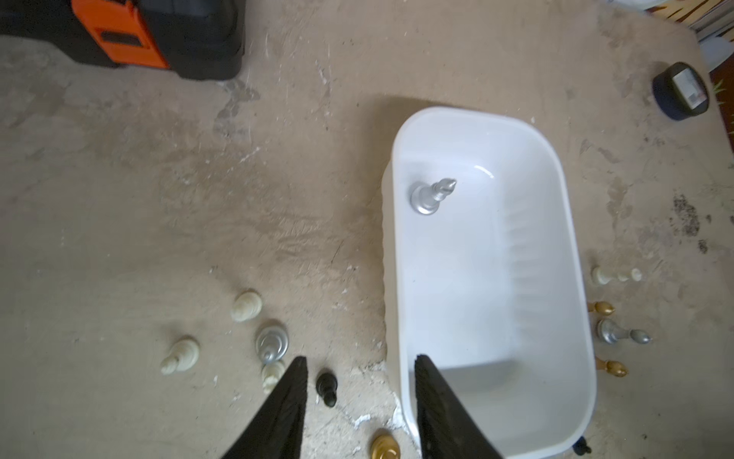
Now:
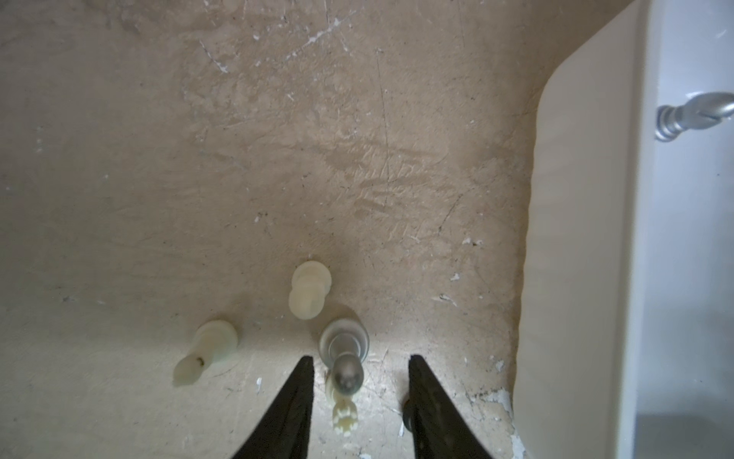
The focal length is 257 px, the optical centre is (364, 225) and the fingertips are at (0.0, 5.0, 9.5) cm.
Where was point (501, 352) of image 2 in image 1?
[379, 336]
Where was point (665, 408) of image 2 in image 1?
[488, 358]
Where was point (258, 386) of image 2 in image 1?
[215, 382]
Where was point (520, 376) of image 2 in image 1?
[389, 350]
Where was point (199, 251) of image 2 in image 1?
[172, 296]
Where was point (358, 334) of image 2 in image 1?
[280, 334]
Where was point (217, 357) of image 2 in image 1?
[186, 361]
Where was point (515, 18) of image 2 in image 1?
[366, 136]
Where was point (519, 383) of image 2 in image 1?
[388, 354]
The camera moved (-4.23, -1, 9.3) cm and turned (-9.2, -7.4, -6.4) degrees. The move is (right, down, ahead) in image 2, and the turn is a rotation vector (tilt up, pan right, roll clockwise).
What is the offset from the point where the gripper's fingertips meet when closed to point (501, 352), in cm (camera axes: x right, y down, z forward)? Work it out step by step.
Same point in image 1: (379, 336)
Lens distortion: small
Corrected for the turn = (379, 336) rotated by (9.2, 7.4, 6.4) degrees = (401, 294)
Disparity in x = 401 − 501 = -100 px
Pixels from centre = 401 − 364 = 37 px
Depth = (focal length × move right − pixels from centre × move ahead) ÷ disparity = (257 × (-4.23) − 37 × 9.3) ÷ (-100) = (-1087.11 − 344.1) ÷ (-100) = -1431.21 ÷ (-100) = 14.3 cm
Right of the camera ≈ 7.6 cm
Down from the camera ≈ 6.6 cm
From the fingertips = (right, down, depth) − fingertips = (7.6, 6.6, 14.3) − (0.0, 5.0, 9.5) = (7.6, 1.6, 4.8) cm
Between the fingers? no
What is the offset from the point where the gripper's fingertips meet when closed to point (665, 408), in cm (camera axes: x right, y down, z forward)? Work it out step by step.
Same point in image 1: (488, 358)
Lens distortion: small
Corrected for the turn = (488, 358) rotated by (9.2, 7.4, 6.4) degrees = (507, 331)
Disparity in x = 507 − 665 = -158 px
Pixels from centre = 507 − 364 = 143 px
Depth = (focal length × move right − pixels from centre × move ahead) ÷ disparity = (257 × (-4.23) − 143 × 9.3) ÷ (-158) = (-1087.11 − 1329.9) ÷ (-158) = -2417.01 ÷ (-158) = 15.3 cm
Right of the camera ≈ 18.0 cm
Down from the camera ≈ 10.2 cm
From the fingertips = (right, down, depth) − fingertips = (18.0, 10.2, 15.3) − (0.0, 5.0, 9.5) = (18.0, 5.2, 5.8) cm
Between the fingers? no
